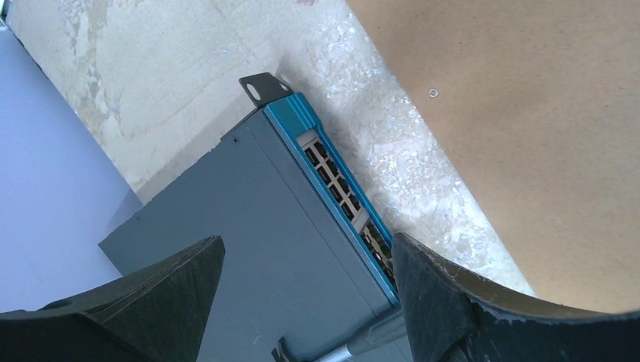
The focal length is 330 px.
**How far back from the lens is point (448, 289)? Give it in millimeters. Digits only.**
85

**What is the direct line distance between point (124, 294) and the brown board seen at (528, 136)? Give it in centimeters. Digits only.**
19.2

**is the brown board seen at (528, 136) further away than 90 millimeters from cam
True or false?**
true

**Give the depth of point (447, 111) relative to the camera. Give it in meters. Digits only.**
0.185

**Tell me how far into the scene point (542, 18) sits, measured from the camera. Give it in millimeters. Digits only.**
151

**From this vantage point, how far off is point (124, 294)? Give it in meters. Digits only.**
0.077

